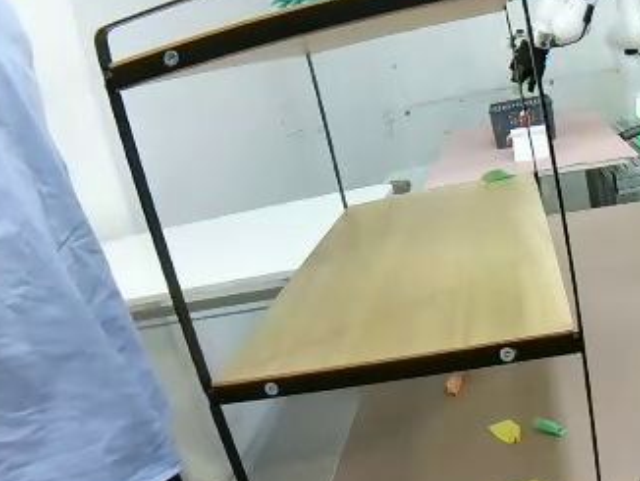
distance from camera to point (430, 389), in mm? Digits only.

656

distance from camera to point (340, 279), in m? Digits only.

0.506

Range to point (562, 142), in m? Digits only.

2.136

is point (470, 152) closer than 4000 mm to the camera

yep

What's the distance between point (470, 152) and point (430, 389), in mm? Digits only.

1805

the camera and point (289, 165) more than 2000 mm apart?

yep

